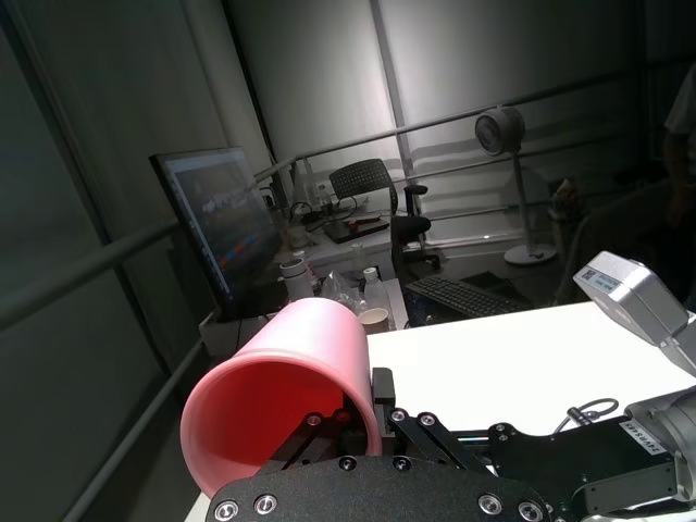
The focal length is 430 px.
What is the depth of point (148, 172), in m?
1.498
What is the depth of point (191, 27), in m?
2.244
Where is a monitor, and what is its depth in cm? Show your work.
Position in the image: (212, 223)
Endpoints: (193, 151), (255, 280)
Apparent size = √((255 - 193)² + (280 - 151)²) = 143 px
True size ≈ 35.7 cm
Distance from the camera = focal length · true size / apparent size = 430 · 35.7 / 143 = 107.3 cm
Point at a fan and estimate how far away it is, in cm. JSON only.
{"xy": [504, 135], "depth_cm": 242.5}
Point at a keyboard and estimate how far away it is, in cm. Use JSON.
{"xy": [469, 295], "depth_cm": 120.4}
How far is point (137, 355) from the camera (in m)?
1.199
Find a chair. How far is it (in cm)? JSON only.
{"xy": [363, 176], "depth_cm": 294.8}
